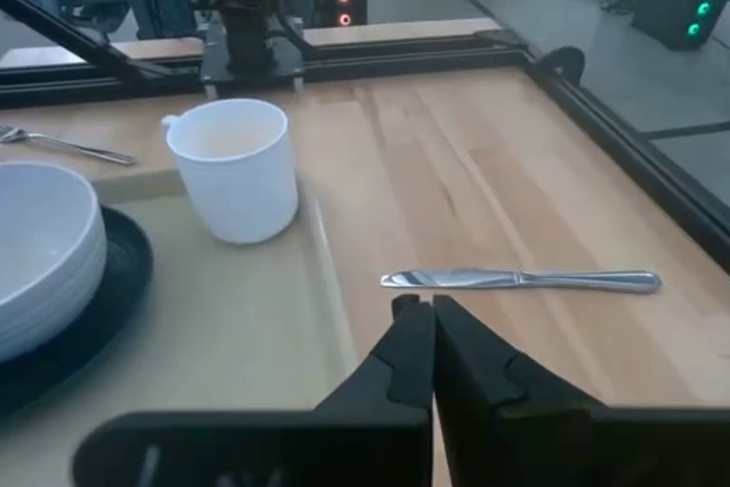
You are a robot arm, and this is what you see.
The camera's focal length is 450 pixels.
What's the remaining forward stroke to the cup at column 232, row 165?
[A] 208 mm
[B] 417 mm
[A]
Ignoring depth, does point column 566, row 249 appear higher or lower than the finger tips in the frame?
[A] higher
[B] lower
[A]
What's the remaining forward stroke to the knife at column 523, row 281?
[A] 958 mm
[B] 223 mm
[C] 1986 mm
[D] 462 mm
[B]
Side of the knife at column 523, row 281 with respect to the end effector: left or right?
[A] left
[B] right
[B]
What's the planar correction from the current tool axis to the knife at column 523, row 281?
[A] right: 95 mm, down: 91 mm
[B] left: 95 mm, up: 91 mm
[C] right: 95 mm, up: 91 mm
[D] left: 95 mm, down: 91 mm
[A]
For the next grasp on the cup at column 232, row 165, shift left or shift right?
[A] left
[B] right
[A]
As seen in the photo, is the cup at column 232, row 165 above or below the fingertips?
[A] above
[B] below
[A]
